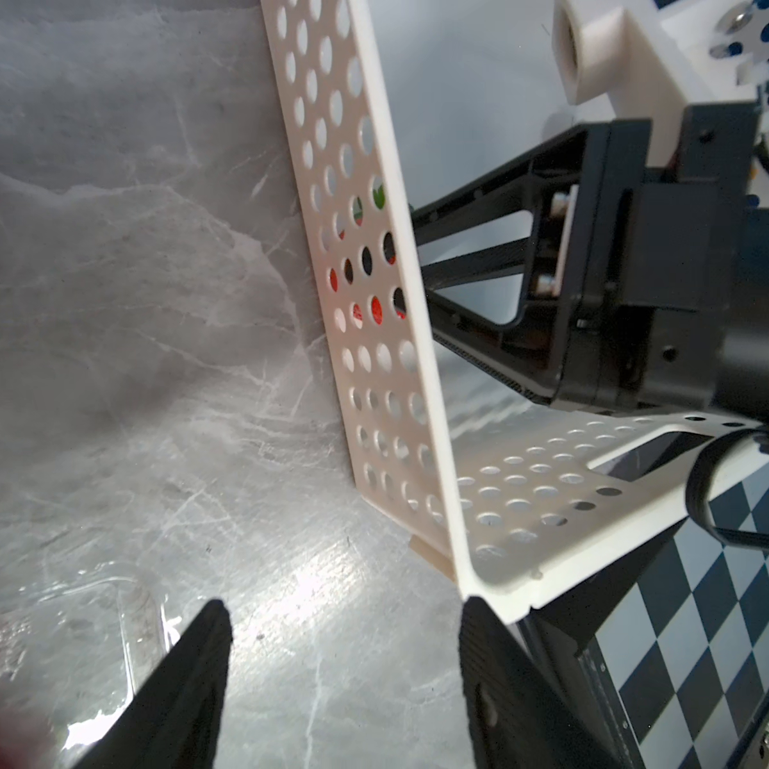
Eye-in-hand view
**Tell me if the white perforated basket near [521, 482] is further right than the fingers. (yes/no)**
Yes

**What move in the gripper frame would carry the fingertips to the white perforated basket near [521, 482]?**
7.1 cm right, 2.8 cm down, 7.8 cm forward

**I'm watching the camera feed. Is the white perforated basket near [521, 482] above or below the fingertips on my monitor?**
Above

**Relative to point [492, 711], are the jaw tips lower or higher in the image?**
Higher

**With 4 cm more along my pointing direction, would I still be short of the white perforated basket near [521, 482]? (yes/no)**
Yes

